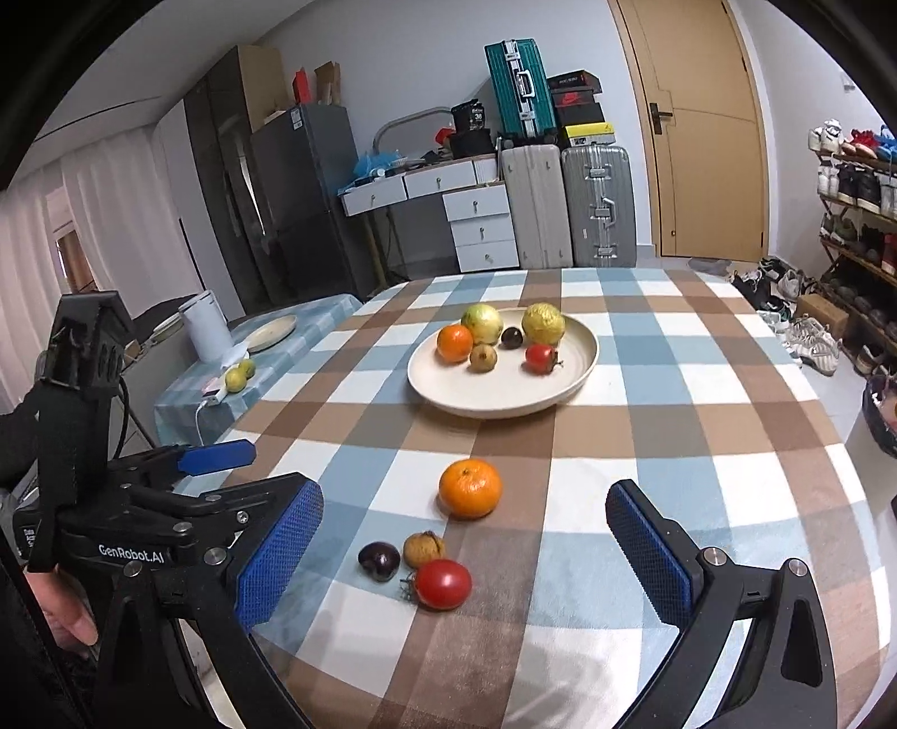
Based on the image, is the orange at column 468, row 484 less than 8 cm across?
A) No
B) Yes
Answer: B
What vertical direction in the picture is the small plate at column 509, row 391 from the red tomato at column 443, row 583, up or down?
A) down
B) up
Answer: B
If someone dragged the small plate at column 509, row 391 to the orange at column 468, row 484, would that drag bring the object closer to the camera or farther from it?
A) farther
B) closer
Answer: B
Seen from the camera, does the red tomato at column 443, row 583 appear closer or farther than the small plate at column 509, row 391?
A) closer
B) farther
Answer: A
